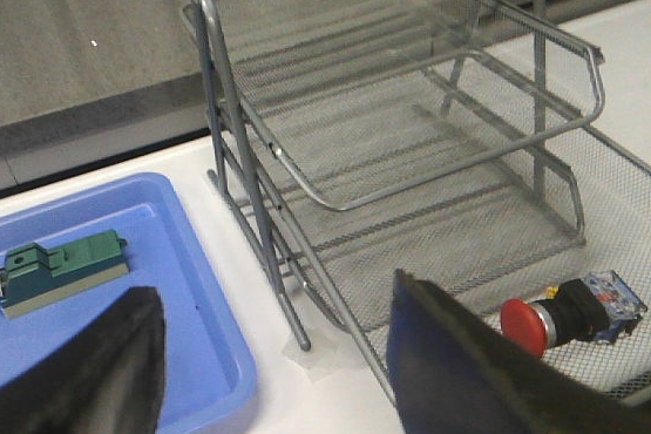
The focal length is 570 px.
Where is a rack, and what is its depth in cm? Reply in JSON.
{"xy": [341, 80], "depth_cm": 53.7}
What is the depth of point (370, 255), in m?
0.554
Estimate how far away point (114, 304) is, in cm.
10.3
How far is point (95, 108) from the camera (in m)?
0.672
